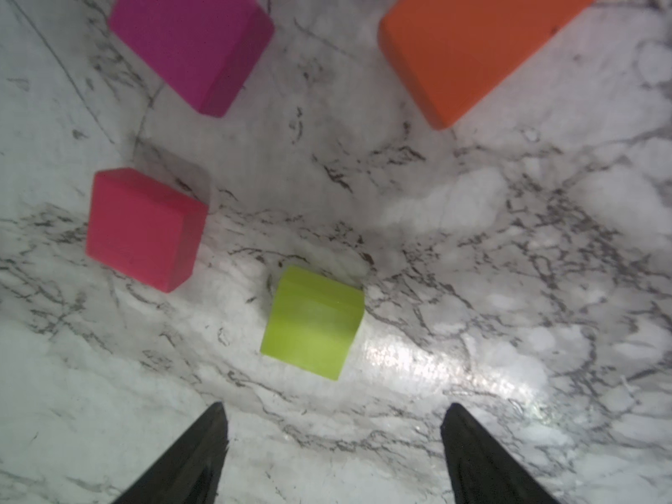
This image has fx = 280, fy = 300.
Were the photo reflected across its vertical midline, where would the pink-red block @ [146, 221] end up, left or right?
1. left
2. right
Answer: 2
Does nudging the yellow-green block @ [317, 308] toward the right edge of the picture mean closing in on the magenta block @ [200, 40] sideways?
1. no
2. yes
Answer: 1
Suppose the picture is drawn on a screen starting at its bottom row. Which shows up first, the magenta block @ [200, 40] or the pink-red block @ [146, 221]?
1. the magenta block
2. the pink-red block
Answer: 2
